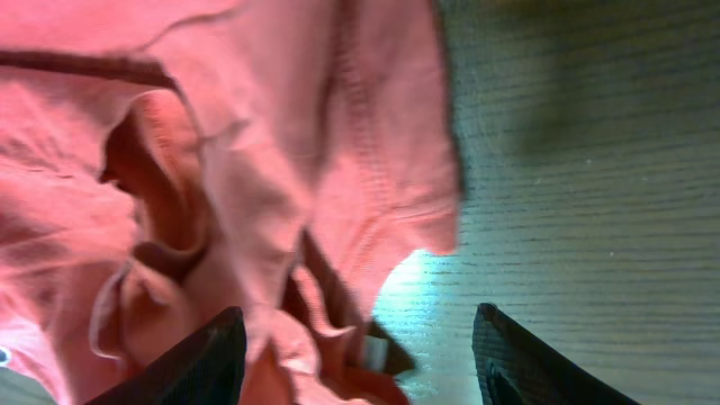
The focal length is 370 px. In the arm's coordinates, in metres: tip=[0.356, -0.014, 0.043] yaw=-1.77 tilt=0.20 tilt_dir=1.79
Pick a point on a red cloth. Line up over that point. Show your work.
Red cloth: pixel (228, 164)
Going straight down, the gripper lands at: (381, 232)
Gap right in the image ≈ -0.055 m
Gap up in the image ≈ 0.025 m
Image right, in the arm's axes = (cos(yaw), sin(yaw)) = (cos(-1.77), sin(-1.77)) = (-0.198, -0.980)
Image up, in the arm's axes = (-sin(yaw), cos(yaw)) = (0.980, -0.198)
Move = gap right × image right + gap up × image up = -0.055 × (-0.198, -0.980) + 0.025 × (0.980, -0.198) = (0.035, 0.049) m
Goal = tip + move = (0.356, -0.014) + (0.035, 0.049) = (0.391, 0.035) m
Distance to move = √(0.035² + 0.049²) = 0.060 m
Lined up to begin with (within 0.02 m)? 0.060 ≥ 0.02, so no
